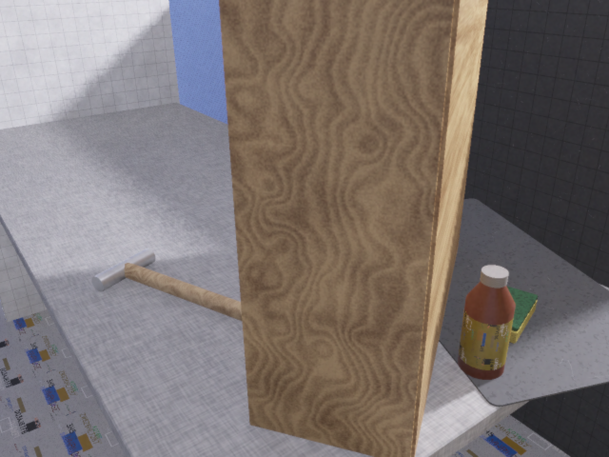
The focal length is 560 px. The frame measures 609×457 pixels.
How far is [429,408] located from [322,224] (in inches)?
11.46

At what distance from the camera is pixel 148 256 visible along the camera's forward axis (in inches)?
36.69

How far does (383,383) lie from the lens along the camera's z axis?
52.7 centimetres

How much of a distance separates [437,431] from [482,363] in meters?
0.11

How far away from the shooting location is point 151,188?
1.27 metres

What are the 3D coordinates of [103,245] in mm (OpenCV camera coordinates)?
(-367, 30, 1016)

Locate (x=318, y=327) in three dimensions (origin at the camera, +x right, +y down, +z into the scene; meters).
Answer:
(0.013, 0.093, 0.525)

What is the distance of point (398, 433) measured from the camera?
54.7cm

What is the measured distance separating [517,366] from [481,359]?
67 millimetres

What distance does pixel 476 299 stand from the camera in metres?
0.65

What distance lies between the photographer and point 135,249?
99.7 cm

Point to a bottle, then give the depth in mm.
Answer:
(486, 326), 641 mm

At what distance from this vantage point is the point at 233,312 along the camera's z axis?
78.5cm

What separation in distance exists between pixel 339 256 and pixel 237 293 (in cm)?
40.6

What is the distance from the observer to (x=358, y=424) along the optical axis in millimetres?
559

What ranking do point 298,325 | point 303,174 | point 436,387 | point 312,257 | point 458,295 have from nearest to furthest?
point 303,174 < point 312,257 < point 298,325 < point 436,387 < point 458,295

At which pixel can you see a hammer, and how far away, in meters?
[165,284], 0.849 meters

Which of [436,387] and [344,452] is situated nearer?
[344,452]

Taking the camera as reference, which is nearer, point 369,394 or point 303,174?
point 303,174
